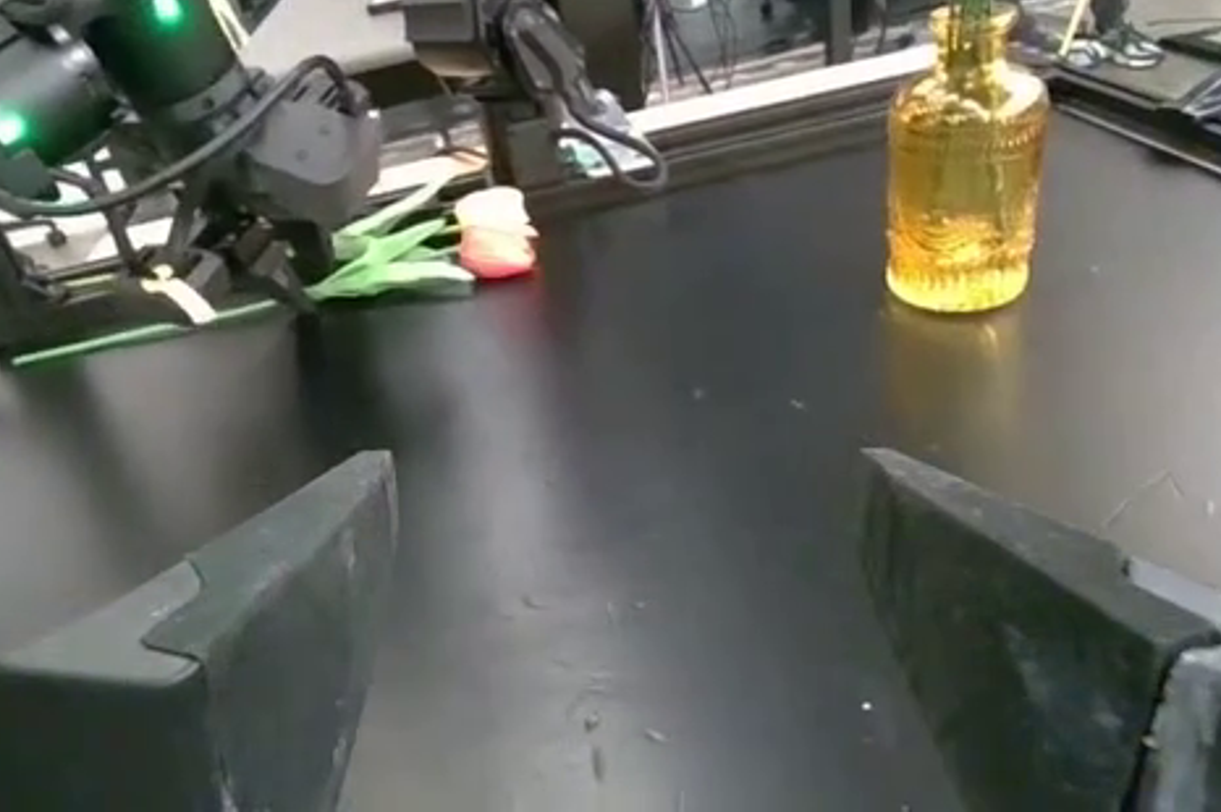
> Please tell me the depth of the yellow vase as seen from the camera. Report lengths in inches.
14 inches
> What's your best estimate of how long the yellow vase is, in inches?
5 inches
